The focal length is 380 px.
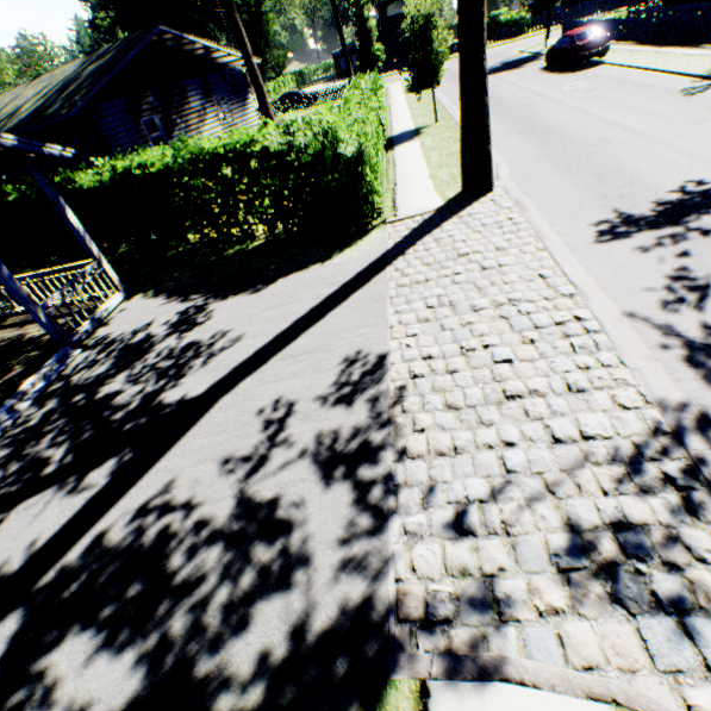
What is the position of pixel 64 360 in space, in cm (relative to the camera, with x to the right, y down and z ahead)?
(-662, 12, 876)

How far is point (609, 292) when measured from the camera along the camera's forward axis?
6.25 meters

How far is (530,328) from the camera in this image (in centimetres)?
596

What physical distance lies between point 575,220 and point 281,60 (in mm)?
81126

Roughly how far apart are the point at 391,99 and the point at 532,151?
71.7 ft

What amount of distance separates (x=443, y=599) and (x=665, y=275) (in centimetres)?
626

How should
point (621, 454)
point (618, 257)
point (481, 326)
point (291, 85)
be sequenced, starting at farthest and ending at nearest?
point (291, 85)
point (618, 257)
point (481, 326)
point (621, 454)

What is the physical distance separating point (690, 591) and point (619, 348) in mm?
3139

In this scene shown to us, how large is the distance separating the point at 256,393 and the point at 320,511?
261 centimetres

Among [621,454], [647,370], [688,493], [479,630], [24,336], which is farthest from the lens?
[24,336]

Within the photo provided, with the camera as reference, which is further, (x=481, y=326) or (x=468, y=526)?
(x=481, y=326)

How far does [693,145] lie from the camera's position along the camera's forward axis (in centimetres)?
1005

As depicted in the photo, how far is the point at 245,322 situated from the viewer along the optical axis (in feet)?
27.5

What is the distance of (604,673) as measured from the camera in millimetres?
2807

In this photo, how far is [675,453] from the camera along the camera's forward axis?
3976mm

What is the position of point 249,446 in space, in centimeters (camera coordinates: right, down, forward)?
(-154, 132, 553)

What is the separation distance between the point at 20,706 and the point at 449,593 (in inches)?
167

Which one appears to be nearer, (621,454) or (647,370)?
(621,454)

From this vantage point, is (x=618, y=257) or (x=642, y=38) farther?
(x=642, y=38)

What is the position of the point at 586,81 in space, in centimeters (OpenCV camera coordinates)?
(1153, -1364, 1919)

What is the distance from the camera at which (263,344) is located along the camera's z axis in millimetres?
7515

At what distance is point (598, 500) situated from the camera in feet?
12.4

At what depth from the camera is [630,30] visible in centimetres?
2454
